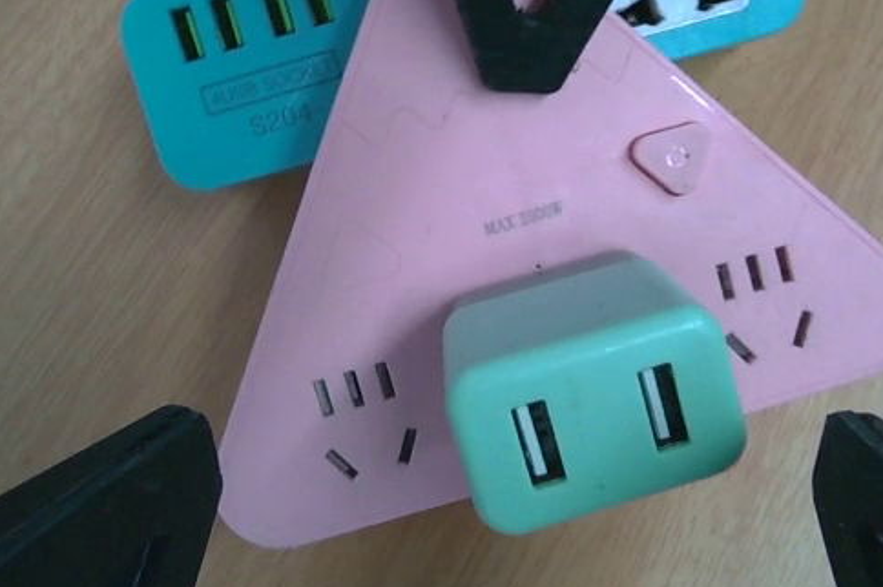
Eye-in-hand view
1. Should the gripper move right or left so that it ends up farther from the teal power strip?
right
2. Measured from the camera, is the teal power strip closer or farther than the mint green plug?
farther
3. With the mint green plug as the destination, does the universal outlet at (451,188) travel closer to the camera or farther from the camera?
closer
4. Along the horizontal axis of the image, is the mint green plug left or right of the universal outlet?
right
